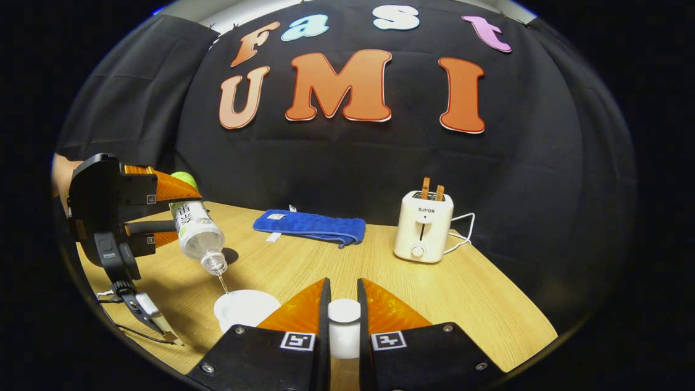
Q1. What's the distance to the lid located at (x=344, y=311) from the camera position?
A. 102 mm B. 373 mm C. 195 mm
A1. A. 102 mm

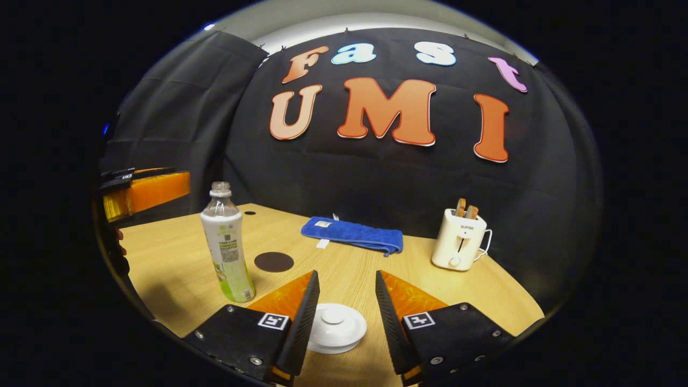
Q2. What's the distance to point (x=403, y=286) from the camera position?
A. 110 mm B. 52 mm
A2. A. 110 mm

